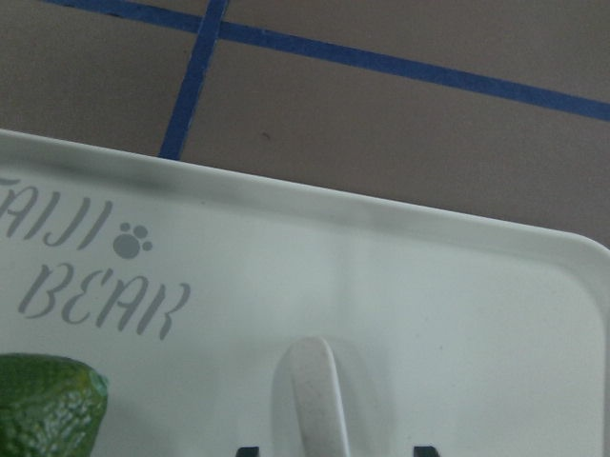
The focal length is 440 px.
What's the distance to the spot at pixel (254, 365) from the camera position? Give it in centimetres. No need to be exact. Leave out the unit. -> 18
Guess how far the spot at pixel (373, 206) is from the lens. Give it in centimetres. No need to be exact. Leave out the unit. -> 19
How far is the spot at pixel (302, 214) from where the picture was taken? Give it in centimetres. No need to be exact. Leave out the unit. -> 19
